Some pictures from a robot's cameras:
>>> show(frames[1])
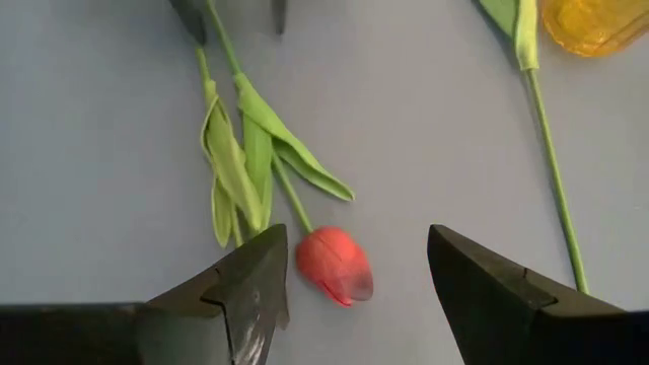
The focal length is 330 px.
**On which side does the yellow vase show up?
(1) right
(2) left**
(1) right

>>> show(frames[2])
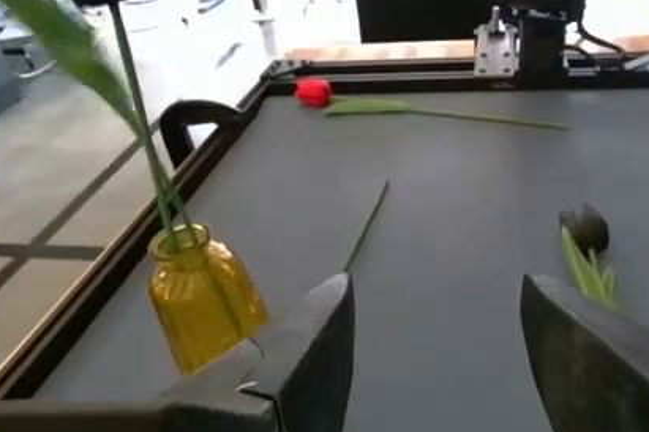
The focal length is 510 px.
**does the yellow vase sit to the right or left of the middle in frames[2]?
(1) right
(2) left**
(2) left

